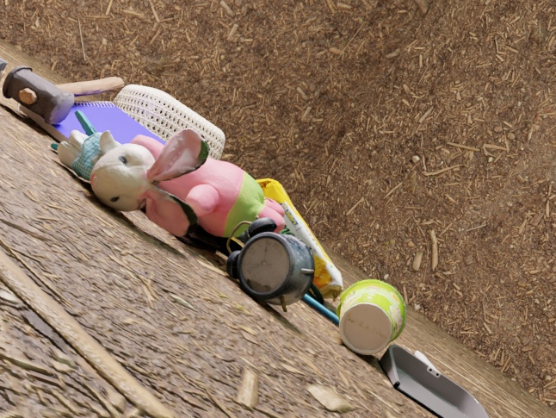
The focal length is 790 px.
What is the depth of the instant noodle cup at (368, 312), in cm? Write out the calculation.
Edges: (371, 279), (371, 355)
Physical span: about 10.5 cm
Span in pixels = 355 - 279 = 76 px
Distance = focal length * physical span / span in pixels = 790 * 10.5 / 76 = 109.1 cm
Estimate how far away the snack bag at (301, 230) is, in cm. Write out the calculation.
Edges: (270, 178), (337, 297)
Physical span: about 23.4 cm
Span in pixels = sqrt((337 - 270)^2 + (297 - 178)^2) = 137 px
Distance = focal length * physical span / span in pixels = 790 * 23.4 / 137 = 134.9 cm
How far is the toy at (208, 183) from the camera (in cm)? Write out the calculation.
Edges: (146, 210), (283, 210)
Physical span: about 18.6 cm
Span in pixels = 283 - 146 = 137 px
Distance = focal length * physical span / span in pixels = 790 * 18.6 / 137 = 107.3 cm
